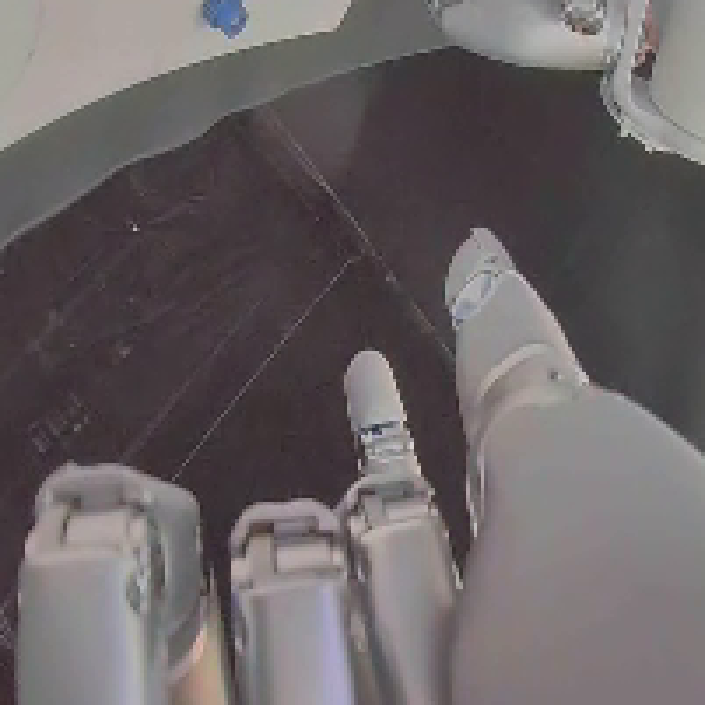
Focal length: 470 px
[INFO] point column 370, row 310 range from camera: 42.5 inches
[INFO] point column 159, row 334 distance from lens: 32.4 inches
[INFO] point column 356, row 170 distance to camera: 44.9 inches
